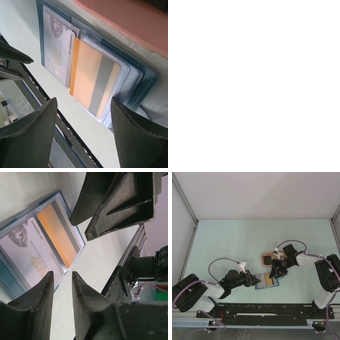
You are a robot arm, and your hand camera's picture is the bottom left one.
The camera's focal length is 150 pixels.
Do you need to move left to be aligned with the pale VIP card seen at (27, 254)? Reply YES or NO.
YES

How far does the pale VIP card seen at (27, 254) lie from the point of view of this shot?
6.5 in

